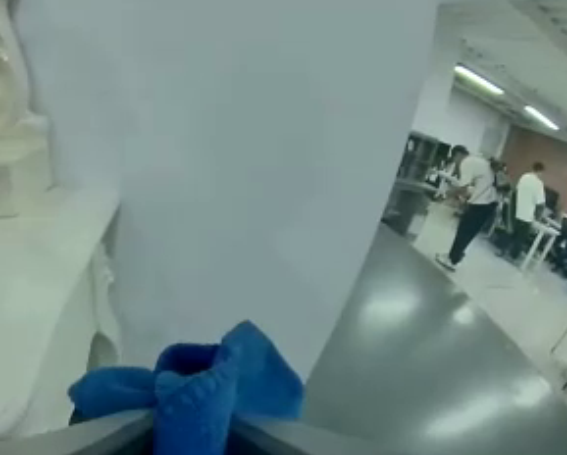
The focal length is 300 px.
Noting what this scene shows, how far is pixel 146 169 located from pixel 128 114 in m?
0.09

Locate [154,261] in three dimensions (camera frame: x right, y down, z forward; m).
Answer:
(-0.234, 0.061, 0.504)

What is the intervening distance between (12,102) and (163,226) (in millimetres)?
316

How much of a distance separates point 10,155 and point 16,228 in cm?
10.3

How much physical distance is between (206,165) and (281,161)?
124 mm

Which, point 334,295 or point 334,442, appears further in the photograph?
point 334,295

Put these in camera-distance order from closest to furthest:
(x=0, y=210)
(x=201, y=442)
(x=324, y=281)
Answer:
1. (x=201, y=442)
2. (x=0, y=210)
3. (x=324, y=281)

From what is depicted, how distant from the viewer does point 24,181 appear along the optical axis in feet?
1.03

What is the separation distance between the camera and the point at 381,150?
551 mm

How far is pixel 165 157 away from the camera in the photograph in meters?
0.44

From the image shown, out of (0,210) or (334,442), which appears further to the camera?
(0,210)

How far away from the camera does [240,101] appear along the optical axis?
44.2 centimetres

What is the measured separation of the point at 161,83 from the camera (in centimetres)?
39.4

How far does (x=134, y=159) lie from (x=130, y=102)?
0.292ft

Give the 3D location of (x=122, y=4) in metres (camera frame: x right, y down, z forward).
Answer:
(-0.200, -0.325, 0.330)

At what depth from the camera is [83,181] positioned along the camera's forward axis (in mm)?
407

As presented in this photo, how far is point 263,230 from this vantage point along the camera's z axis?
548 mm

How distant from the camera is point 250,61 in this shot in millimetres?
423

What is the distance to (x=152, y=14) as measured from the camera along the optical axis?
35.0 cm

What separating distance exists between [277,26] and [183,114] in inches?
7.62

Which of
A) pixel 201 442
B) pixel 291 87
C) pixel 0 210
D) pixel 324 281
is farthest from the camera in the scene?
pixel 324 281

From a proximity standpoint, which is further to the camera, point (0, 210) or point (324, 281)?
point (324, 281)

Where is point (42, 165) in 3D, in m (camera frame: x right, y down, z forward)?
(-0.358, -0.108, 0.353)
